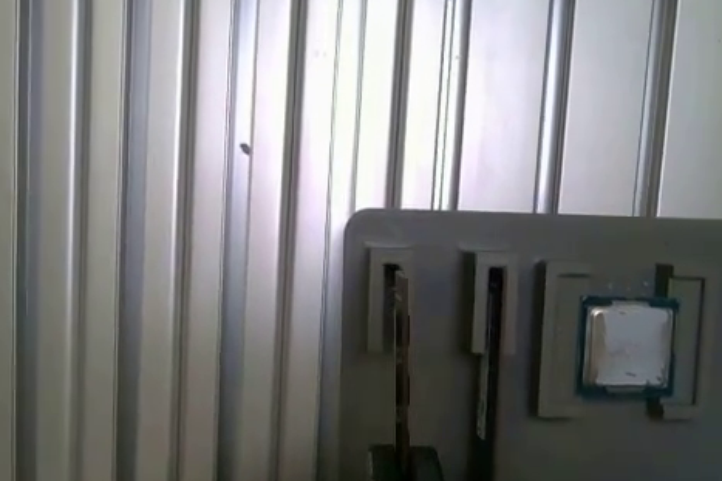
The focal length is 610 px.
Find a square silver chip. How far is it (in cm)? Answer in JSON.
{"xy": [628, 333], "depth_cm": 21.9}
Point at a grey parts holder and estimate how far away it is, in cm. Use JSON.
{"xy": [662, 467], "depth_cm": 23.6}
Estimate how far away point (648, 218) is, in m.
0.23
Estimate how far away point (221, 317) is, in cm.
23.7
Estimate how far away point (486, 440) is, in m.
0.23
